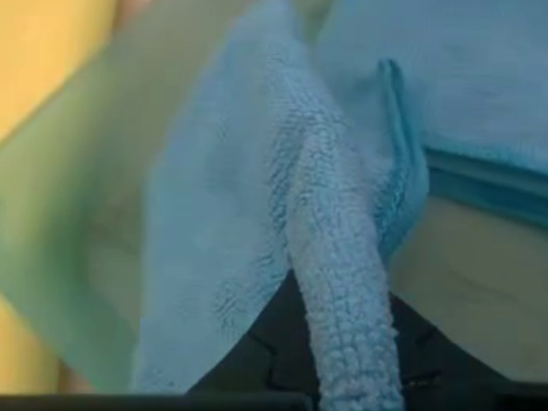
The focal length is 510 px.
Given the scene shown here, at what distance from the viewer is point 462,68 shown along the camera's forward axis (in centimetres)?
18.5

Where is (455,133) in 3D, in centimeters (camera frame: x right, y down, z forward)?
(6.3, -2.5, 17.9)

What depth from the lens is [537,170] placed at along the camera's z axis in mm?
174

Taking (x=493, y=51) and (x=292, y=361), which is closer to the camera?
(x=292, y=361)

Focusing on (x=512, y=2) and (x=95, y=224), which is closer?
(x=512, y=2)

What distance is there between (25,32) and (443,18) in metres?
0.174

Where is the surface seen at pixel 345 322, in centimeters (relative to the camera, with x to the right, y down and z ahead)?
(1.0, 1.7, 7.4)

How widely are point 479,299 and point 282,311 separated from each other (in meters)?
0.135

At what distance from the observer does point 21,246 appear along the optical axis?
18.0cm

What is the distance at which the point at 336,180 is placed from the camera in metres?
0.097

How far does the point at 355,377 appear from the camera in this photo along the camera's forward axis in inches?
2.59

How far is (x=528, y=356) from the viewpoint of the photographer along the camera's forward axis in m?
0.187

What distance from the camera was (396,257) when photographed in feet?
0.659

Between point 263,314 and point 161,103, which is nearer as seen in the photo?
point 263,314

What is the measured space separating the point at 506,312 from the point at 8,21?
0.785ft

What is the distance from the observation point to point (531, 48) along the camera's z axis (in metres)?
0.184
